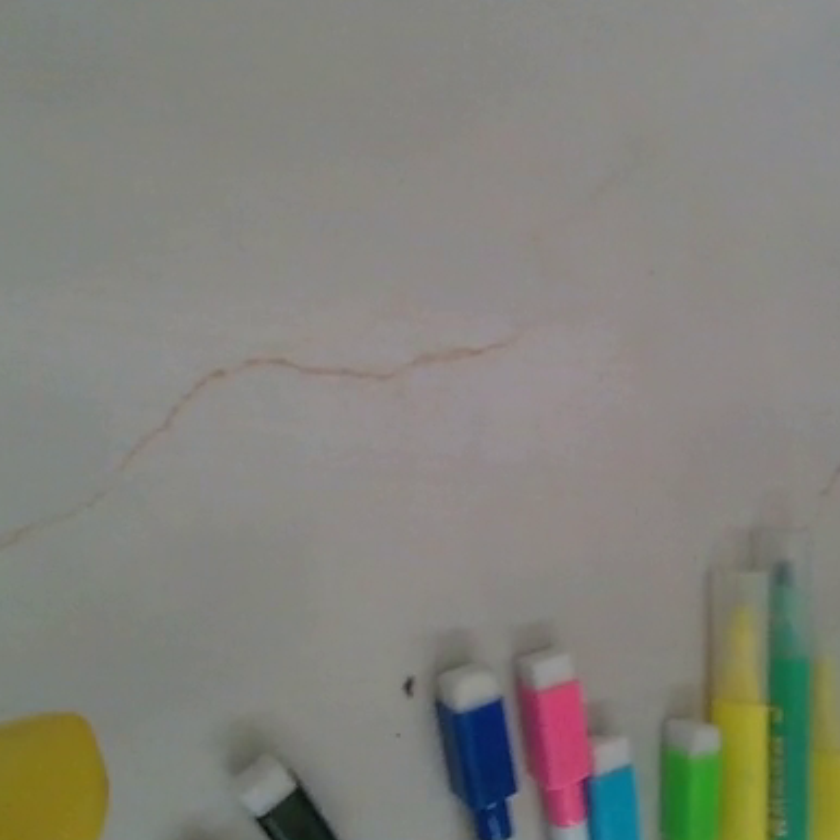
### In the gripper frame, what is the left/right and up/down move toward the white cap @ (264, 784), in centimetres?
left: 5.2 centimetres, down: 6.3 centimetres

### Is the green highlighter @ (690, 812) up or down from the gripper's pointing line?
down

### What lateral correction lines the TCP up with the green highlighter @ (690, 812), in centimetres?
right: 4.3 centimetres

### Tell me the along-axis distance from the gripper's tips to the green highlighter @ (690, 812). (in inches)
3.4 inches

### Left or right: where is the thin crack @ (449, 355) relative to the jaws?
left

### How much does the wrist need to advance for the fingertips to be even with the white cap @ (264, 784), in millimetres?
52 millimetres

